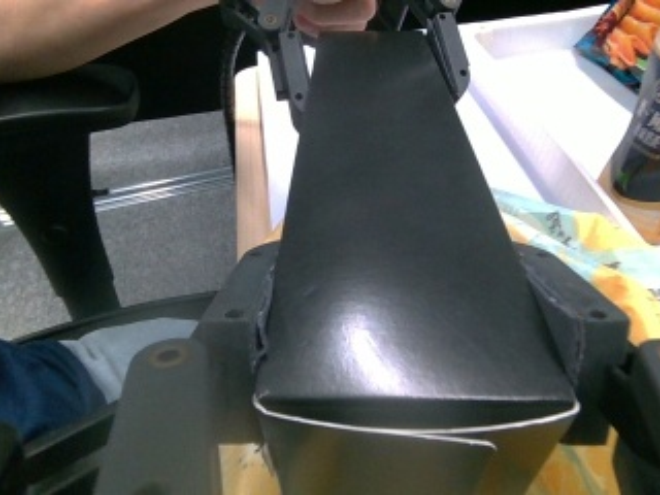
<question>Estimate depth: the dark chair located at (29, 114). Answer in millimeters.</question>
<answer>That's 351 mm.</answer>
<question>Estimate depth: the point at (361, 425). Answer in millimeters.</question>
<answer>That's 69 mm.</answer>
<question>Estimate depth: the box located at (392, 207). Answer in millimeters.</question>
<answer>That's 103 mm.</answer>
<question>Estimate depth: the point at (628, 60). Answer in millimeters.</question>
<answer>That's 367 mm.</answer>
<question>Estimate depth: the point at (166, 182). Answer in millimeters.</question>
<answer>That's 1485 mm.</answer>
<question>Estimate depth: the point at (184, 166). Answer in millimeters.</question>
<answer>That's 1528 mm.</answer>
